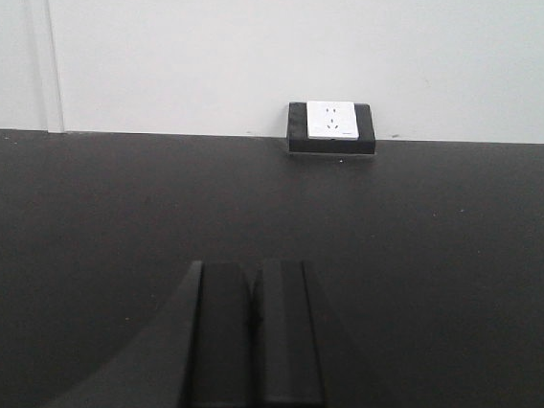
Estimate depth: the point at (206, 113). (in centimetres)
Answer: About 87.4 cm.
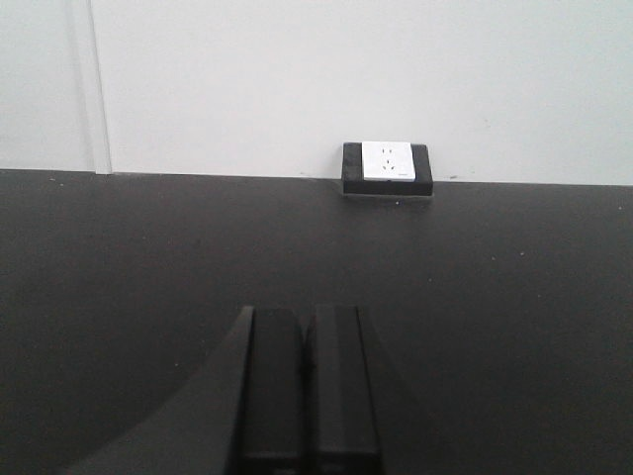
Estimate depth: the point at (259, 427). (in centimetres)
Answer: About 8.0 cm.
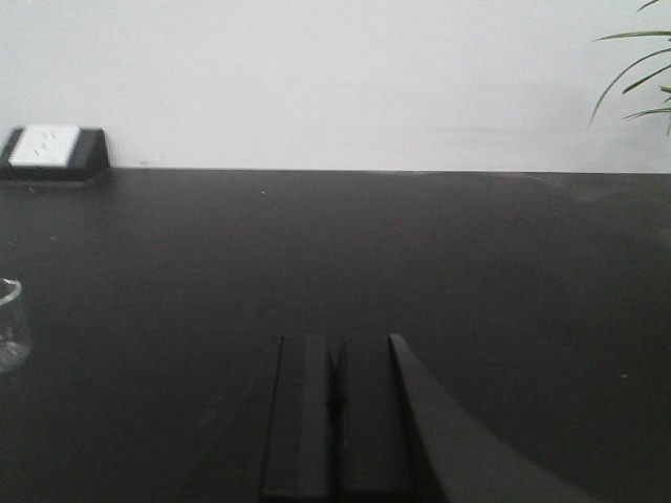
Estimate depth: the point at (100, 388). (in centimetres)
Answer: About 38.5 cm.
